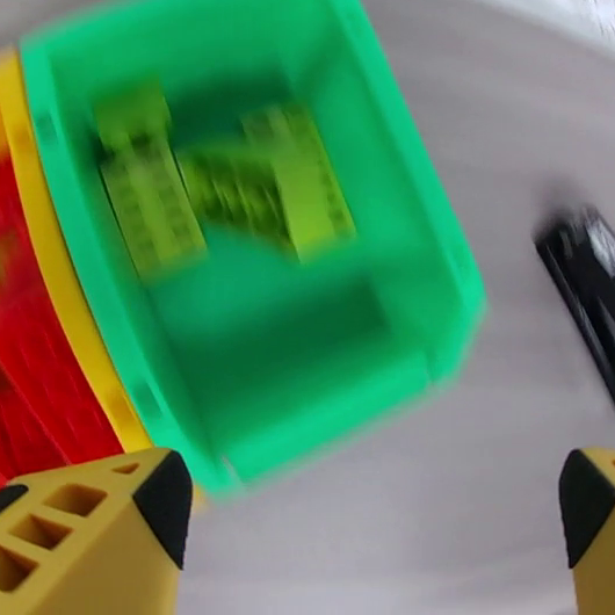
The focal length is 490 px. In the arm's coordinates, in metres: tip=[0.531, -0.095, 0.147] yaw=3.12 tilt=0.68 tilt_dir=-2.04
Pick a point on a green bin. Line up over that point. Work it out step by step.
Green bin: pixel (438, 304)
Where the gripper would land: (278, 412)
Offset right in the image ≈ 0.055 m
Offset up in the image ≈ 0.041 m
Image right, in the arm's axes = (cos(yaw), sin(yaw)) = (cos(3.12), sin(3.12)) = (-1.000, 0.022)
Image up, in the arm's axes = (-sin(yaw), cos(yaw)) = (-0.022, -1.000)
Move = offset right × image right + offset up × image up = 0.055 × (-1.000, 0.022) + 0.041 × (-0.022, -1.000) = (-0.056, -0.040) m
New position = tip + move = (0.531, -0.095) + (-0.056, -0.040) = (0.475, -0.135) m
Distance to move = √((-0.056)² + (-0.040)²) = 0.069 m
Already lined up (within 0.02 m)? 0.069 ≥ 0.02, so no
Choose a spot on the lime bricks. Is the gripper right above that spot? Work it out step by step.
Lime bricks: pixel (217, 188)
Where the gripper would land: (278, 412)
Offset right in the image ≈ -0.025 m
Offset up in the image ≈ 0.085 m
Image right, in the arm's axes = (cos(yaw), sin(yaw)) = (cos(3.12), sin(3.12)) = (-1.000, 0.022)
Image up, in the arm's axes = (-sin(yaw), cos(yaw)) = (-0.022, -1.000)
Move = offset right × image right + offset up × image up = -0.025 × (-1.000, 0.022) + 0.085 × (-0.022, -1.000) = (0.023, -0.086) m
New position = tip + move = (0.531, -0.095) + (0.023, -0.086) = (0.554, -0.181) m
Distance to move = √(0.023² + (-0.086)²) = 0.089 m
Lined up (within 0.02 m)? 0.089 ≥ 0.02, so no
